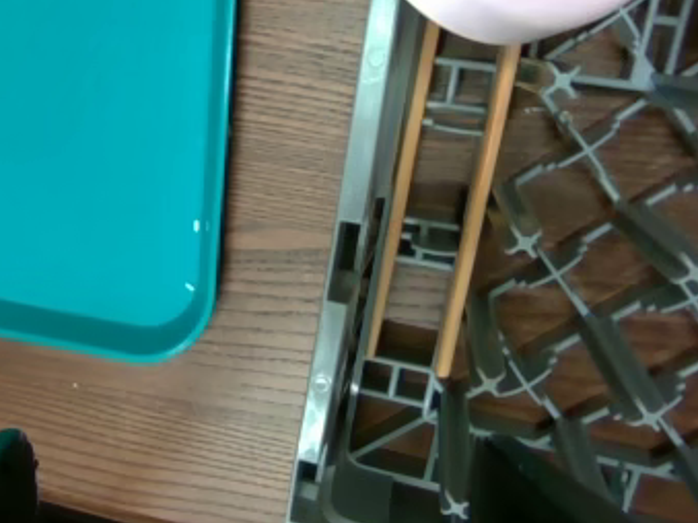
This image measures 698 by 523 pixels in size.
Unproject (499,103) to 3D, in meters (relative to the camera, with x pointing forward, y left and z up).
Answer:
(0.273, -0.059, 0.063)

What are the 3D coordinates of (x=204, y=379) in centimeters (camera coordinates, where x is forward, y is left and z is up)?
(36.6, 8.0, -6.5)

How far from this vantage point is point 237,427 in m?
0.37

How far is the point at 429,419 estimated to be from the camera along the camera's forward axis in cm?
33.5

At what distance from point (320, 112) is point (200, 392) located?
168 millimetres

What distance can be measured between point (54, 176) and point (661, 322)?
30.3 cm

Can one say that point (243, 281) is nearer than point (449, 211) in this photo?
No

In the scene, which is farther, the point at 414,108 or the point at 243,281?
the point at 243,281

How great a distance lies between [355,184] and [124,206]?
168 millimetres

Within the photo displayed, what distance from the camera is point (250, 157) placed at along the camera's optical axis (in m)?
0.33

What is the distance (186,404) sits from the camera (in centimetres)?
37.2

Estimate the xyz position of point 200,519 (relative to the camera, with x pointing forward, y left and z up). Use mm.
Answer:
(395, 88, -153)

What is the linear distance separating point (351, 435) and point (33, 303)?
0.19 m

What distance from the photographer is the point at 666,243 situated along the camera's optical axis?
23.9cm

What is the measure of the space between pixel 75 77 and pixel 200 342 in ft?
0.51

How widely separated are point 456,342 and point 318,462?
0.08 m

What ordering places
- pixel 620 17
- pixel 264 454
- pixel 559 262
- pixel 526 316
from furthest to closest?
pixel 264 454, pixel 526 316, pixel 559 262, pixel 620 17

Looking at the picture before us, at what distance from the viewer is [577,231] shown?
1.024 feet

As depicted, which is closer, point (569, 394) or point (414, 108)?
point (414, 108)

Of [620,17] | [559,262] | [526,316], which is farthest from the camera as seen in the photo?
[526,316]

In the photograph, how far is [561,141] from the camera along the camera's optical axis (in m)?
0.30

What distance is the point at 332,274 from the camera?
233mm

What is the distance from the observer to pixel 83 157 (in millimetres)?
332
